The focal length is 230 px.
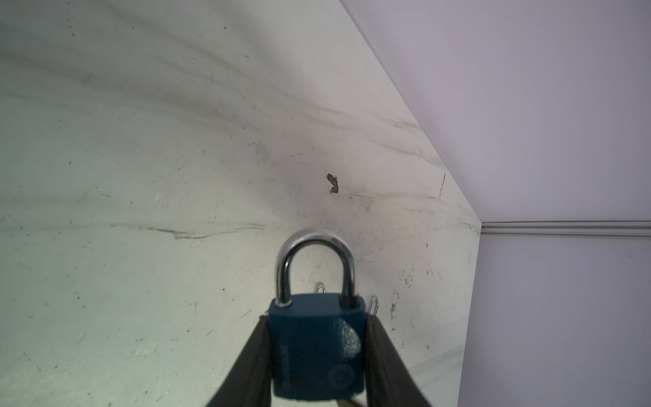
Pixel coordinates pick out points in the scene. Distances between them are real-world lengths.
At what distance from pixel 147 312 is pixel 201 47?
26.3 cm

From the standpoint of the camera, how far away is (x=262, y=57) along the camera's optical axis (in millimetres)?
303

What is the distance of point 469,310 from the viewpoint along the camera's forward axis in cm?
68.6

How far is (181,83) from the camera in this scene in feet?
0.795

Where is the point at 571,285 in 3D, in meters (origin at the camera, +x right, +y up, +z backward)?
(0.633, -0.200, -0.574)

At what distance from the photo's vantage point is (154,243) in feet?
0.715

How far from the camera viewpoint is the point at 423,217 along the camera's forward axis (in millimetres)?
523

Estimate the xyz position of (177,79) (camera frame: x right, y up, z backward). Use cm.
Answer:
(-14.9, 11.8, -24.0)

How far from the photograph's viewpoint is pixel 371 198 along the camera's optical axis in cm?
41.7

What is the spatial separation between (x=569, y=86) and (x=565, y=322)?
512mm

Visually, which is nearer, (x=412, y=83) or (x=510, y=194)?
(x=412, y=83)

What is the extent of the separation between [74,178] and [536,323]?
90.6 centimetres

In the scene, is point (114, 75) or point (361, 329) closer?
point (361, 329)

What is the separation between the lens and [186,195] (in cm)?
23.7

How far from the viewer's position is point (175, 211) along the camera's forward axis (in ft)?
0.754

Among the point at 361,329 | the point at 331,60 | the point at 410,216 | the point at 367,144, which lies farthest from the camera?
the point at 410,216

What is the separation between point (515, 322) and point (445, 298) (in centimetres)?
23.2
